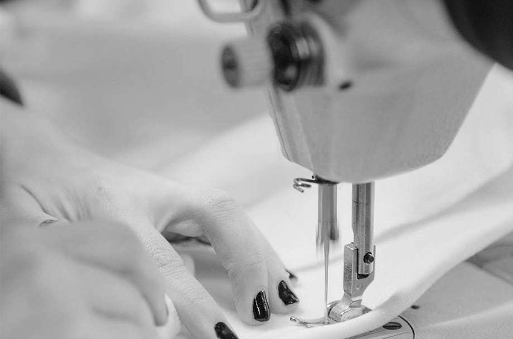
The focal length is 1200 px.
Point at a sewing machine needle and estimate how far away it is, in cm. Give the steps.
Pixel: (326, 279)
Endpoints: (325, 323), (326, 239)
Apparent span = sqrt((326 - 325)**2 + (323 - 239)**2) = 84 px
Real span ~ 3.0 cm
Depth = focal length * real span / apparent span = 1200 * 3.0 / 84 = 42.9 cm
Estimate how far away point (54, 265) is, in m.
0.34
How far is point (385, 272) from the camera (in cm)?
46.5
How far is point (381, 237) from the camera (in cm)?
49.5
